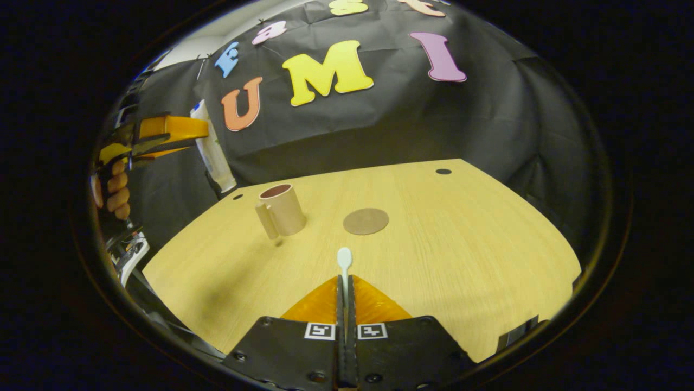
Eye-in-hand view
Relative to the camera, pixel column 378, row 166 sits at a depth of 700 millimeters.
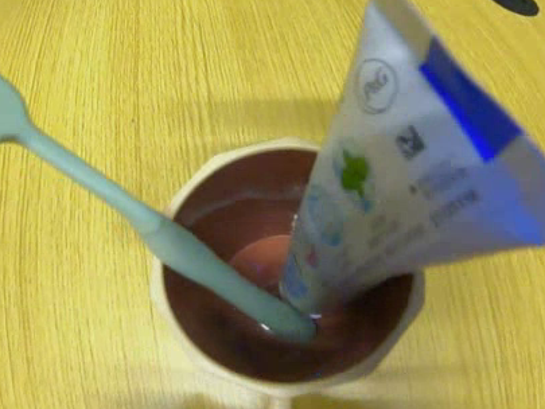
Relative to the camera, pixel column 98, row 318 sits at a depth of 234 millimeters.
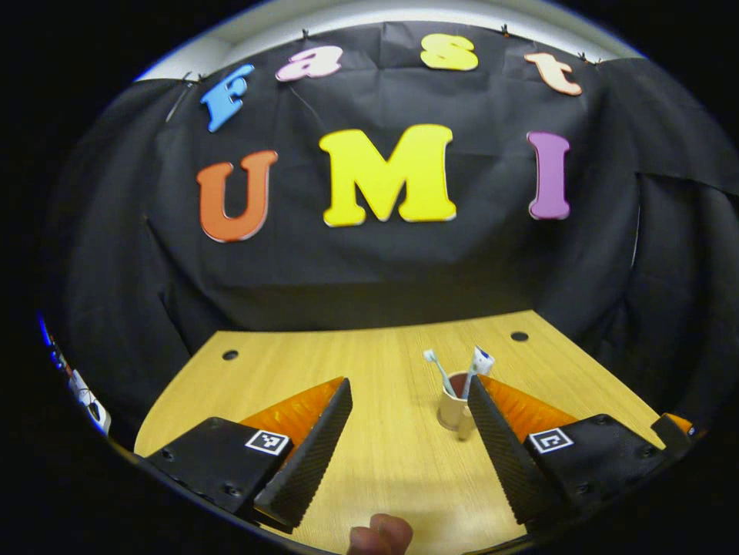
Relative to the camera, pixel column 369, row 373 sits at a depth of 436 millimeters.
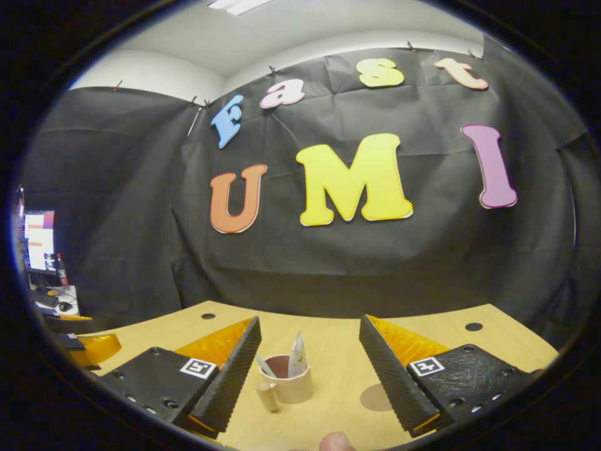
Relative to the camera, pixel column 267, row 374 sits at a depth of 228 millimeters.
